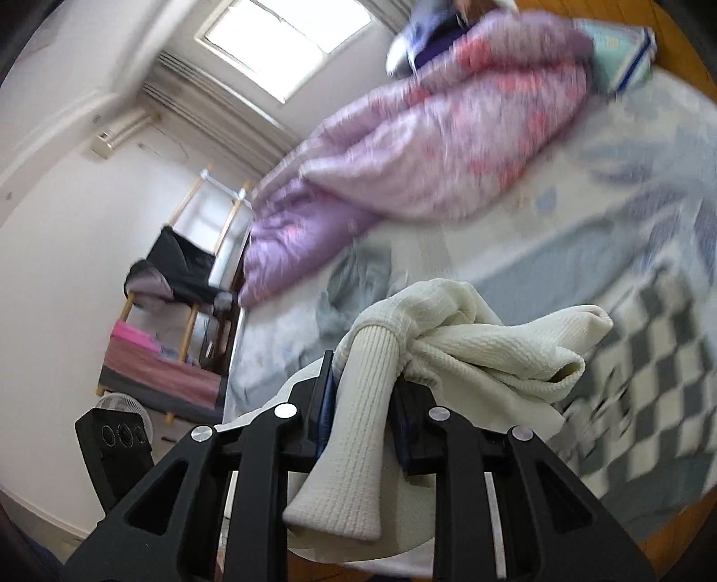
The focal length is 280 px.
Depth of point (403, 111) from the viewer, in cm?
80.5 cm.

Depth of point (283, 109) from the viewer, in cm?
259.4 cm.

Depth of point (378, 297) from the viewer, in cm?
66.9 cm.

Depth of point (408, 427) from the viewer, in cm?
7.2 cm.

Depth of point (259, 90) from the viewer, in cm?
236.6 cm.

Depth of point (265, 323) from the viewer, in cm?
105.5 cm.

